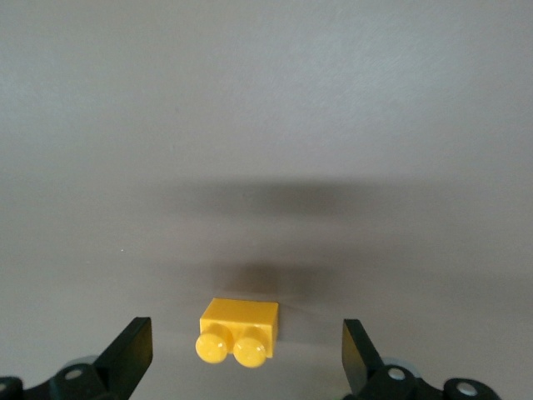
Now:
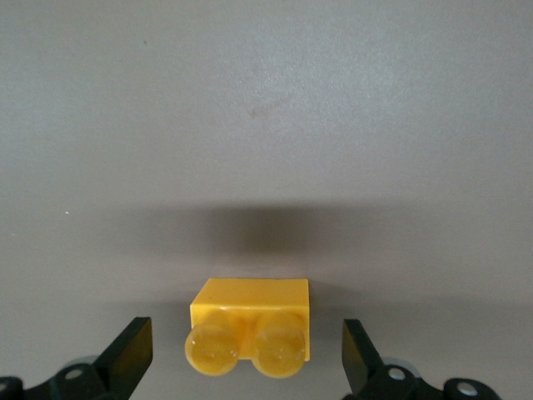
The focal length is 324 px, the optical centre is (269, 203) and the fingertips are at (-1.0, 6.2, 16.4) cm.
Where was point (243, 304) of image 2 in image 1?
[232, 320]
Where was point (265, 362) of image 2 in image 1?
[242, 357]
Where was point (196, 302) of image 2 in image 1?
[204, 316]
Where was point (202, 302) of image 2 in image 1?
[207, 317]
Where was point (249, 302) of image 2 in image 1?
[236, 319]
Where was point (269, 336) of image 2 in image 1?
[246, 342]
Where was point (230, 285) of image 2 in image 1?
[226, 305]
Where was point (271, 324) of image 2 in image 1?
[248, 335]
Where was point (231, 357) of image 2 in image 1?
[223, 353]
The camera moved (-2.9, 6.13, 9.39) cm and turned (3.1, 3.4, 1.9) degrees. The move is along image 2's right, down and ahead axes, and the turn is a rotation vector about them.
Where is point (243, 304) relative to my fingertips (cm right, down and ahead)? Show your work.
Match in image 1: (232, 320)
Lens distortion: small
Corrected for the turn = (232, 320) rotated by (-3.1, -3.4, -1.9) degrees = (216, 343)
Disparity in y = 343 - 304 = 39 px
Pixels from centre = 343 - 203 = 140 px
Depth = (focal length * move down - pixels from centre * move ahead) / disparity = (324 * 6.13 - 140 * 9.39) / 39 = (1986.12 - 1314.6) / 39 = 671.52 / 39 = 17.2 cm
Right of the camera = (x - centre x) * depth / focal length = (243 - 269) * 17.2 / 324 = -1.4 cm
Down from the camera = (y - centre y) * depth / focal length = (304 - 203) * 17.2 / 324 = 5.4 cm
From the fingertips = (right, down, depth) - fingertips = (-1.4, 5.4, 17.2) - (-1.0, 6.2, 16.4) = (-0.4, -0.8, 0.8) cm
If I closed now, would that point be between the fingertips? maybe
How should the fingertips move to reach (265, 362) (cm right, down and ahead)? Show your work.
Match in image 1: (242, 357)
Lens distortion: small
Corrected for the turn = (242, 357) rotated by (-3.1, -3.4, -1.9) degrees = (227, 381)
Disparity in x = 227 - 265 = -38 px
Pixels from centre = 227 - 269 = -42 px
Depth = (focal length * move right - pixels from centre * move ahead) / disparity = (324 * (-2.9) - (-42) * 9.39) / (-38) = (-939.6 - (-394.38)) / (-38) = -545.22 / (-38) = 14.3 cm
Right of the camera = (x - centre x) * depth / focal length = (265 - 269) * 14.3 / 324 = -0.2 cm
Down from the camera = (y - centre y) * depth / focal length = (362 - 203) * 14.3 / 324 = 7.0 cm
From the fingertips = (right, down, depth) - fingertips = (-0.2, 7.0, 14.3) - (-1.0, 6.2, 16.4) = (0.8, 0.8, -2.1) cm
If I closed now, would that point be between the fingertips? yes
